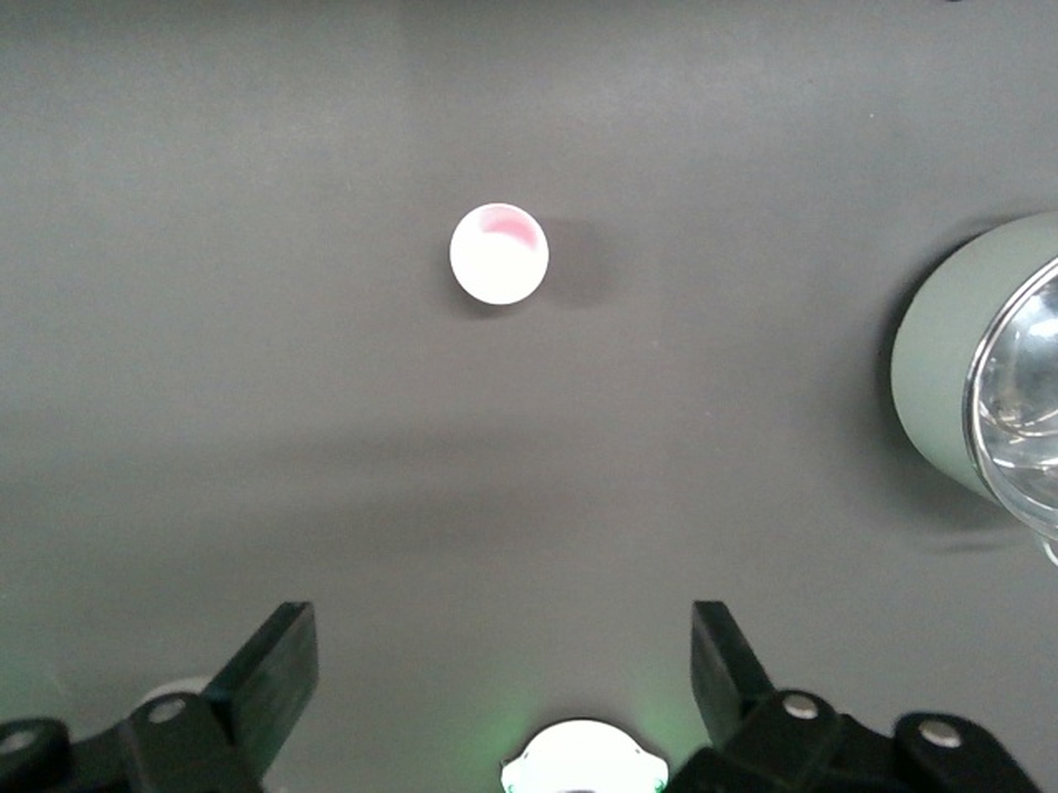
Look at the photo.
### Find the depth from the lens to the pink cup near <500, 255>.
0.541 m

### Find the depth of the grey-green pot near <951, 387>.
0.483 m

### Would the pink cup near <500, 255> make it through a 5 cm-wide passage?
No

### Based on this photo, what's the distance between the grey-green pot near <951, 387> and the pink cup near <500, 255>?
0.369 m

